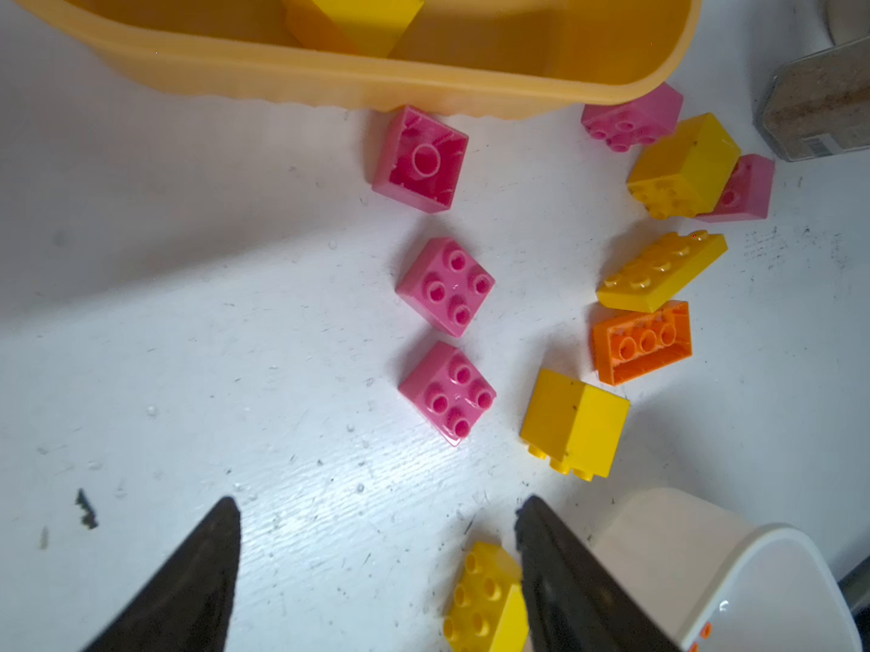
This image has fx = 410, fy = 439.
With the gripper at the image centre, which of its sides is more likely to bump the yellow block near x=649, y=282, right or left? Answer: Right.
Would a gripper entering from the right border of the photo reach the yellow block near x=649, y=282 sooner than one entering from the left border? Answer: Yes.
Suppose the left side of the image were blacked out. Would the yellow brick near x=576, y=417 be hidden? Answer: No.
